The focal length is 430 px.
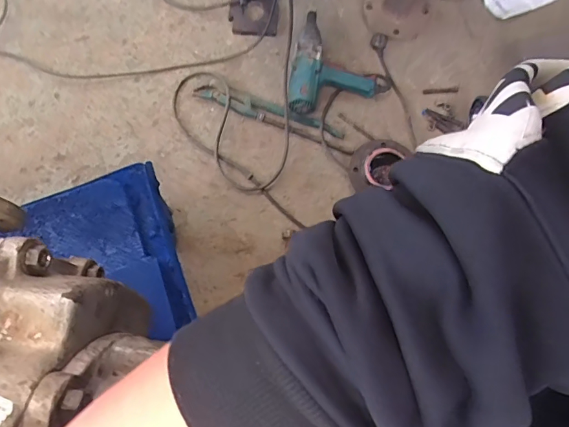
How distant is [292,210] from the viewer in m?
0.977

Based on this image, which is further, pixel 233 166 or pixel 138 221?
pixel 233 166

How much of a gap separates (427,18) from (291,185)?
652mm

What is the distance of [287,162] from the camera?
3.273 ft

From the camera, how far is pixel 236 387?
0.182 m

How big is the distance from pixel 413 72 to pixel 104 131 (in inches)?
30.96

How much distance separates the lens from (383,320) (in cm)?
16.5

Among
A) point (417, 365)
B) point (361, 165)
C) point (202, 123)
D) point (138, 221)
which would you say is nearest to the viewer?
point (417, 365)

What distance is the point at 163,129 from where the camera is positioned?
1.043 m

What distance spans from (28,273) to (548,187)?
44.5cm

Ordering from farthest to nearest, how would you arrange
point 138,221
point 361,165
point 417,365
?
point 361,165, point 138,221, point 417,365

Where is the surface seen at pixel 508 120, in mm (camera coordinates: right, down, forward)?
(81, -34, 155)

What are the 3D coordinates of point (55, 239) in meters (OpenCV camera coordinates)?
(-0.393, 0.044, 0.737)

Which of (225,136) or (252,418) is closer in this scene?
(252,418)

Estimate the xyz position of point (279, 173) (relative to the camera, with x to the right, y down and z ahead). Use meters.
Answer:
(-0.013, -0.093, 0.989)

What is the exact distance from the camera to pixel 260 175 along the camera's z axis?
987mm

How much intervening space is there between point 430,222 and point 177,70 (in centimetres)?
105.7

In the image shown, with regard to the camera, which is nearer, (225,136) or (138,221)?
(138,221)

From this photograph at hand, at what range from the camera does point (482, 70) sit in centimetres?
113.6

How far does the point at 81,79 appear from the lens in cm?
108.9

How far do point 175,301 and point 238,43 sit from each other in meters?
0.700

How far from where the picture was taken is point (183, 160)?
3.350 feet

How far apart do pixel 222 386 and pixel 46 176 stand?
1.001 m
